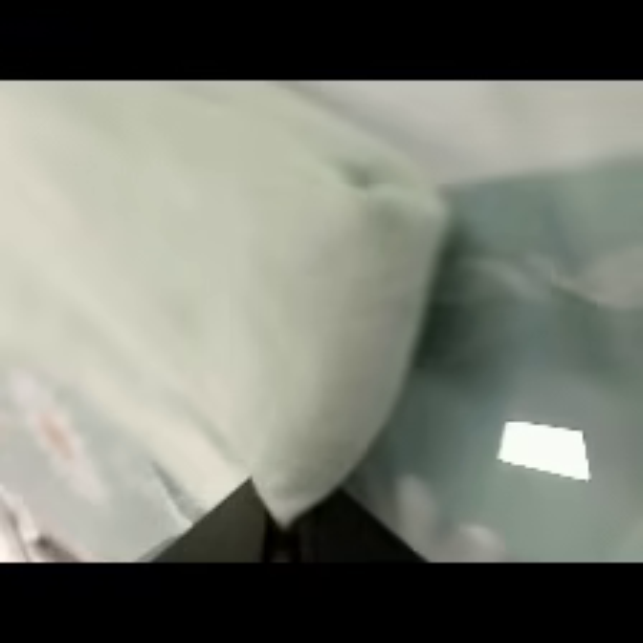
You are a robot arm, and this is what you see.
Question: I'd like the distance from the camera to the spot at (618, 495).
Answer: The camera is separated from the spot at (618, 495) by 14.7cm.

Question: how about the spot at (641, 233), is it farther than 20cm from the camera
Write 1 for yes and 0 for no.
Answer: 0

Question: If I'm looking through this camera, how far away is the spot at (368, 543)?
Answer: The distance from the camera to the spot at (368, 543) is 13.9cm.

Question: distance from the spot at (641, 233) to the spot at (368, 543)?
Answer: The distance from the spot at (641, 233) to the spot at (368, 543) is 8.0cm.

